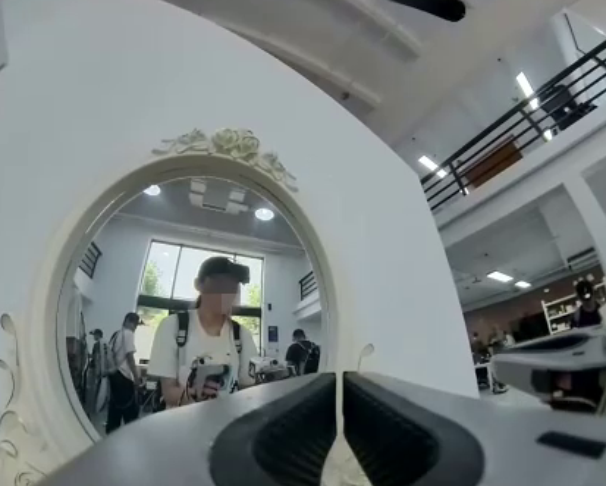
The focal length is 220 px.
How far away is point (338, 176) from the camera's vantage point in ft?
2.08

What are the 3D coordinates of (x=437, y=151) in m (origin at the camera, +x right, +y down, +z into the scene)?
(2.998, -2.146, 4.318)

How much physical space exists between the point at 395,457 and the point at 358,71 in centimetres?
543.2

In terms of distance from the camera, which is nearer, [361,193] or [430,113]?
[361,193]

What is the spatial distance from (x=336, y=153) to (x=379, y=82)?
189.28 inches

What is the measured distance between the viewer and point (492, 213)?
2.13 metres

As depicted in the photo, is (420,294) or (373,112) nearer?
(420,294)

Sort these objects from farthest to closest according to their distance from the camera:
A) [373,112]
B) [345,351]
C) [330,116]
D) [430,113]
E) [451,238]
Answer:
[373,112], [430,113], [451,238], [330,116], [345,351]

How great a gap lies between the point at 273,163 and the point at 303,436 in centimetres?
48.7

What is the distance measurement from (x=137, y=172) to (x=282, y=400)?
0.45m

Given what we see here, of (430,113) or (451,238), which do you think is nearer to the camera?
(451,238)

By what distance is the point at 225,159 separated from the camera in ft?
1.47

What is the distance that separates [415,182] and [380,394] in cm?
122.4

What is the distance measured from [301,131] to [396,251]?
47.4cm

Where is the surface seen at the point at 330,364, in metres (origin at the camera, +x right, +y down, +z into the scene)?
(0.045, 0.215, 0.354)

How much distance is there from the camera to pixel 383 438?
0.06 m

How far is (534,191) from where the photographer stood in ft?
5.49

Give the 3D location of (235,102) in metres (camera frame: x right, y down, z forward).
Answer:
(-0.195, -0.391, 0.566)

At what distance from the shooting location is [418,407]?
58 millimetres

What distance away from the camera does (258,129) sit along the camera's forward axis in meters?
0.55

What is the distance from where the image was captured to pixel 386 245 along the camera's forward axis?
0.61 m

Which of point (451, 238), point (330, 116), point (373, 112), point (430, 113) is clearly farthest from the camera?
point (373, 112)

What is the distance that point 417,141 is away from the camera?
421.7 centimetres
